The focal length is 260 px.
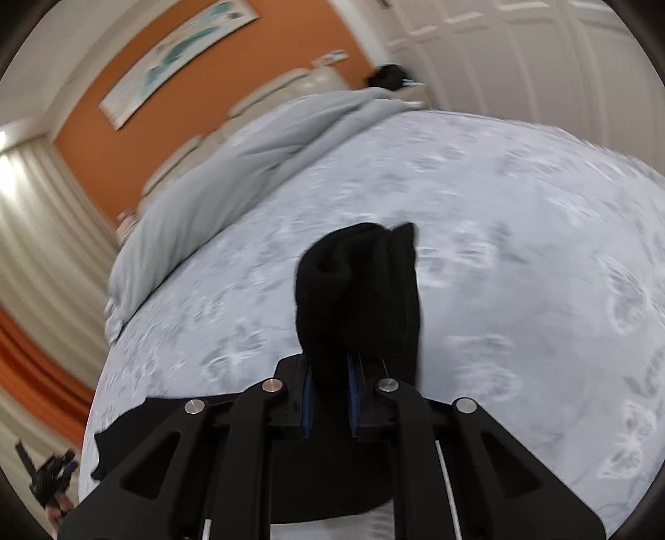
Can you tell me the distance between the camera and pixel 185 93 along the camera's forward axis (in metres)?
1.366

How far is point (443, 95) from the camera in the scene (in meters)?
1.348

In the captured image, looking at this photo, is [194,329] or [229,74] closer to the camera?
[194,329]

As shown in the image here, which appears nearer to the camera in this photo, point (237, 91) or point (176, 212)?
point (176, 212)

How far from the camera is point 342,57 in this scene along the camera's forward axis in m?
1.502

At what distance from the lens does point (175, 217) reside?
81.5cm

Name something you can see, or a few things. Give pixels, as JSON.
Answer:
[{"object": "pants", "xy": [357, 290]}]

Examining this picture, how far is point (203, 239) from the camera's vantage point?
90.1 centimetres

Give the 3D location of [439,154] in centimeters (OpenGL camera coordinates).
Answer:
(22.4, 24.3, -46.6)

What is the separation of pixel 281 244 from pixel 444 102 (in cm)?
166.3

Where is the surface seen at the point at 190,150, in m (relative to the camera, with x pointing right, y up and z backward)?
(-1.029, 0.876, -1.512)

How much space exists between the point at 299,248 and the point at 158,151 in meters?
1.918

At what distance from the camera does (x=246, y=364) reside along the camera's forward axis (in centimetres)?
34.0

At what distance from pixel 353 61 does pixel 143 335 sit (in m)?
2.233

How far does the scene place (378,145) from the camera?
0.688 meters

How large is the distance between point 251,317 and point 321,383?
341mm

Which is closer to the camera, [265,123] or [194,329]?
[194,329]

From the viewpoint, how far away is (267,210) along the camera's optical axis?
772mm
